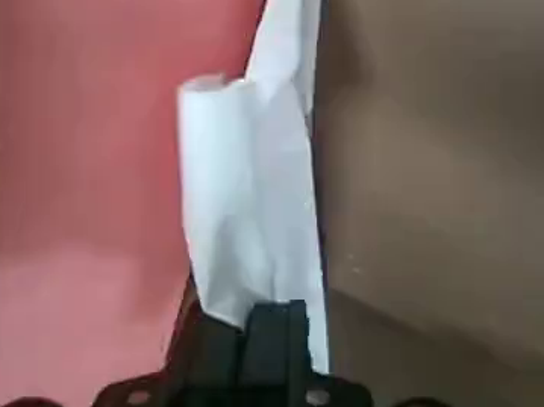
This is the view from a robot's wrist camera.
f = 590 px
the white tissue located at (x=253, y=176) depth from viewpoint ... 0.155 metres
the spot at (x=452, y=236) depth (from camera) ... 0.155 metres
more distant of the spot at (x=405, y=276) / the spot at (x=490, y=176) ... the spot at (x=405, y=276)
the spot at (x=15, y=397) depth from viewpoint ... 0.189 metres
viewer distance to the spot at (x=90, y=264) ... 0.182 metres
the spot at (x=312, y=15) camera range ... 0.162 metres
